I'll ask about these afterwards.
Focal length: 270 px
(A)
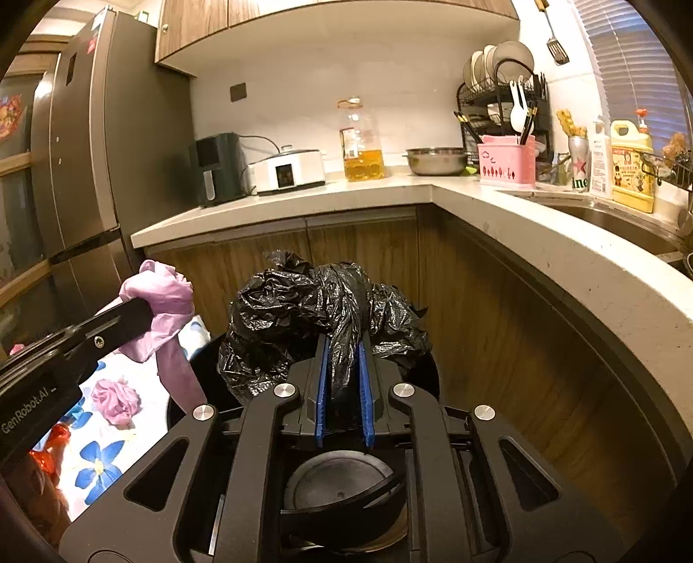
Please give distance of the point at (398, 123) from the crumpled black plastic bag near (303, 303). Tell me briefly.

I'd say 1207 mm.

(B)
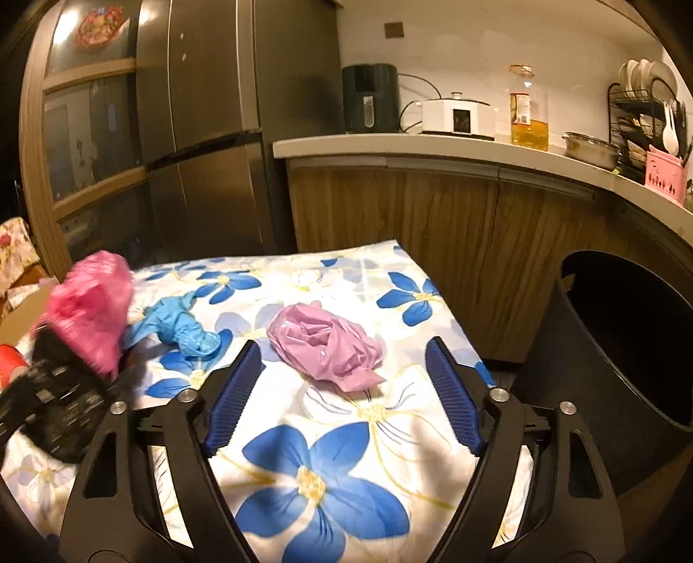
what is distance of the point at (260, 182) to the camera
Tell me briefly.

About 714 mm from the camera.

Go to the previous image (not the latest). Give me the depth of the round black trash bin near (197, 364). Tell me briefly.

Approximately 219 mm.

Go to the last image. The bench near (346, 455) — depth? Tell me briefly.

The bench near (346, 455) sits about 130 mm away.

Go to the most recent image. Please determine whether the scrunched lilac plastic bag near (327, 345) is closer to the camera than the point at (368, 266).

yes

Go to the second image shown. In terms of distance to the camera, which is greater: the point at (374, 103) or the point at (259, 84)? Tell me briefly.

That would be the point at (374, 103).

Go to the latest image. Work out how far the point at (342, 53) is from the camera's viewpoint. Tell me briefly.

Estimated at 932 mm.

